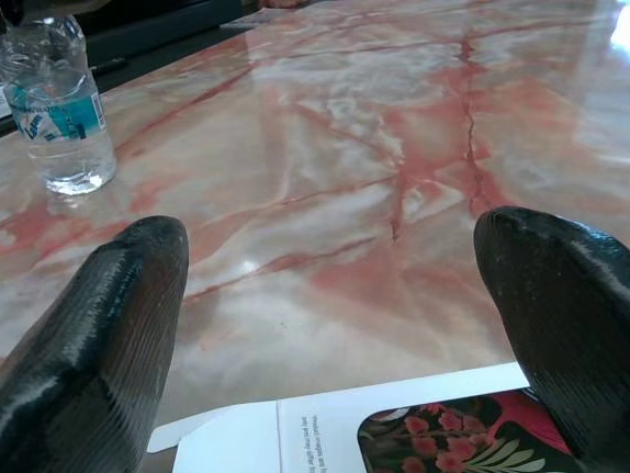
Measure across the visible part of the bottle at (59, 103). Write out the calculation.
True size ~ 5.1 cm
Edges: (16, 121), (96, 88)
Size in the image = sqrt((96 - 16)**2 + (121 - 88)**2) = 87 px
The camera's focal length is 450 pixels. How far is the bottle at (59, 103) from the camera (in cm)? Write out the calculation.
Distance from the camera = focal length * true size / size in the image = 450 * 5.1 / 87 = 26.4 cm
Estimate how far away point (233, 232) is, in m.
0.237
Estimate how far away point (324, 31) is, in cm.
59.3
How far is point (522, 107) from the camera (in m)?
0.318
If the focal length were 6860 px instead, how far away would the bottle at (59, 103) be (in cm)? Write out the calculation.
Distance from the camera = focal length * true size / size in the image = 6860 * 5.1 / 87 = 402.1 cm
